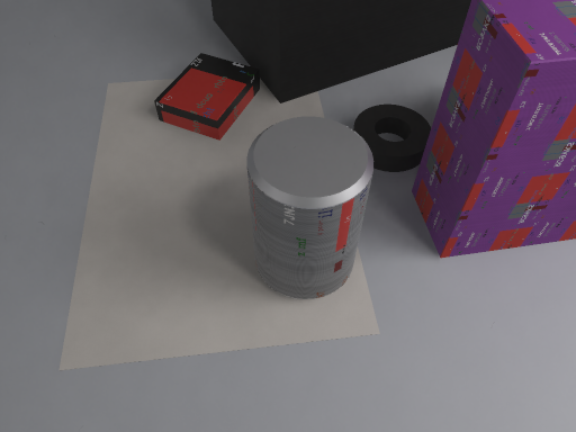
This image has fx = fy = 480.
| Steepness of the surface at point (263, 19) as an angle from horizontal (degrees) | 90° |
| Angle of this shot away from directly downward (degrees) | 38° |
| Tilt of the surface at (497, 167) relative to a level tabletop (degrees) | 90° |
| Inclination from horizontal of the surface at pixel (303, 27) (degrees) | 90° |
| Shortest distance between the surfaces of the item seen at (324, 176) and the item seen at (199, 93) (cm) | 11 cm |
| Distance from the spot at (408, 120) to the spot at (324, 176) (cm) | 20 cm |
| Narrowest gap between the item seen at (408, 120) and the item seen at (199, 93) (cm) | 11 cm |
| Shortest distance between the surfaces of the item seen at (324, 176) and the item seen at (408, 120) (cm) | 8 cm |
